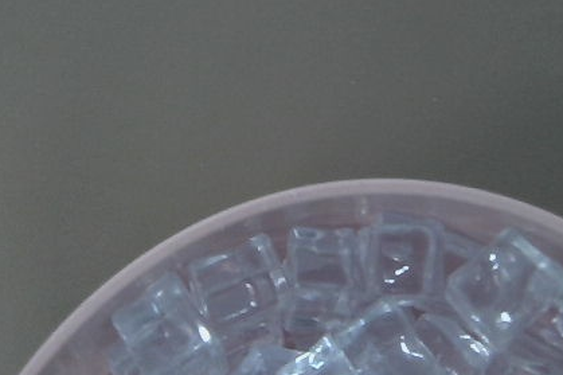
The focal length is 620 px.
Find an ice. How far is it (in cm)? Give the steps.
Pixel: (508, 284)
Opposite edges: (466, 325), (539, 252)
Apparent size = √((539 - 466)² + (325 - 252)²) = 103 px
Physical size ≈ 2.9 cm
Distance = focal length · physical size / apparent size = 620 · 2.9 / 103 = 17.5 cm
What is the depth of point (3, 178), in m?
0.239
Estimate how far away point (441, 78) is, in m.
0.253
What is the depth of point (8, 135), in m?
0.242
